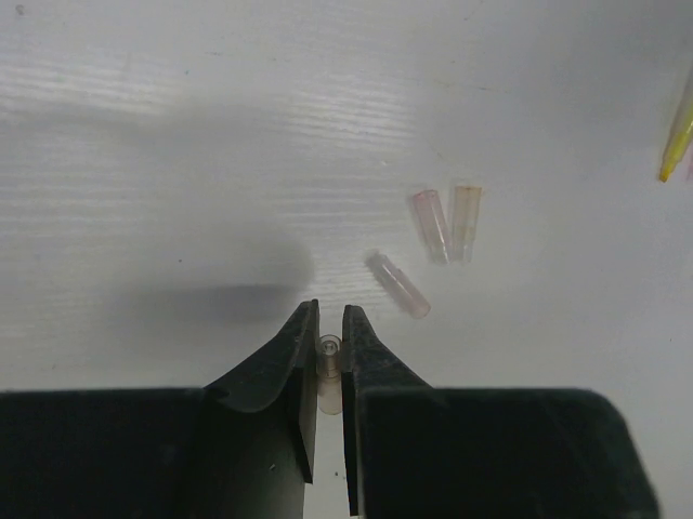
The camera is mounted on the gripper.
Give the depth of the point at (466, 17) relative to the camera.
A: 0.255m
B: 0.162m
B
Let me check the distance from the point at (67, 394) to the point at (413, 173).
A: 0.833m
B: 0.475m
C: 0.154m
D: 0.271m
C
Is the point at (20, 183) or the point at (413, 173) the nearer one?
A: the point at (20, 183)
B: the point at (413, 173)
A
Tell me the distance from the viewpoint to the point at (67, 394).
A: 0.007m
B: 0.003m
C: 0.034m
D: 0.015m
C
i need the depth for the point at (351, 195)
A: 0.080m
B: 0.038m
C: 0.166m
C
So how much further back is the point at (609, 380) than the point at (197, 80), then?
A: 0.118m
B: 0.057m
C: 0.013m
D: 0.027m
A
